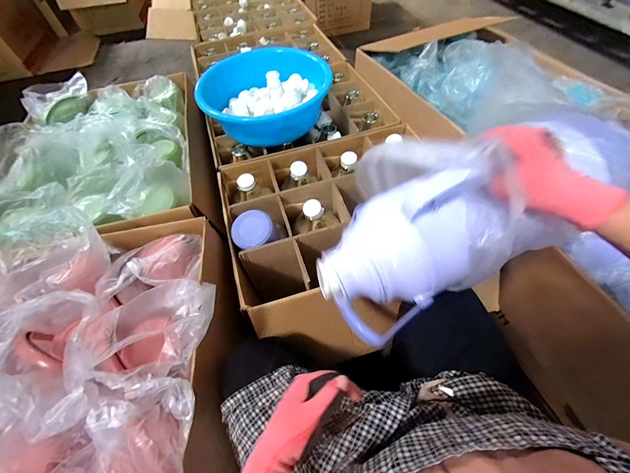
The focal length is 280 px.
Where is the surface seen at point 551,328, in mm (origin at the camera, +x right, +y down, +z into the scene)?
(466, 180, 544)

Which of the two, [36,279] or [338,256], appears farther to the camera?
[36,279]

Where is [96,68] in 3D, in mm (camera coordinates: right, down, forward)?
(-1596, -1226, 2018)

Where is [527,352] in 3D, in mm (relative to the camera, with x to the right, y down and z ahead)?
(510, 277, 663)

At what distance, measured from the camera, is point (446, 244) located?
0.306 metres

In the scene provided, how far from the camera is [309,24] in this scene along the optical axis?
132.3 cm

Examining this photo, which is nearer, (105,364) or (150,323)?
(105,364)

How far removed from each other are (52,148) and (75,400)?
66.6 cm

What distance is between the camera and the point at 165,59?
194.6 cm

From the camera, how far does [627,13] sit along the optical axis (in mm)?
1442

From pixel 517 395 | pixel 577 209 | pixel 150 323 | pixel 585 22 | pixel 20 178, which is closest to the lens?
pixel 577 209

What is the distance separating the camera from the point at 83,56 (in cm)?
198.4

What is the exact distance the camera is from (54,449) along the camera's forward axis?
38.1 centimetres

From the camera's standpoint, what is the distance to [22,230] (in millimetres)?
554

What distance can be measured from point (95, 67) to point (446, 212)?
2.729 m

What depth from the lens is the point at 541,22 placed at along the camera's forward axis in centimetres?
194.1

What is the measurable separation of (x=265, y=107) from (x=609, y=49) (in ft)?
7.070

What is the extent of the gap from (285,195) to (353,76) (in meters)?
0.639

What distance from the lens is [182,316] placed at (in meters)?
0.499

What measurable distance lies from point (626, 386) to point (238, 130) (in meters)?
0.964

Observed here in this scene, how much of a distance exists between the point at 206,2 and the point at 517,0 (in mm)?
2148

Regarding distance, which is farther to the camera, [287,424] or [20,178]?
[20,178]

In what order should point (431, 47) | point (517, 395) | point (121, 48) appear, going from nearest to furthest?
point (517, 395) < point (431, 47) < point (121, 48)
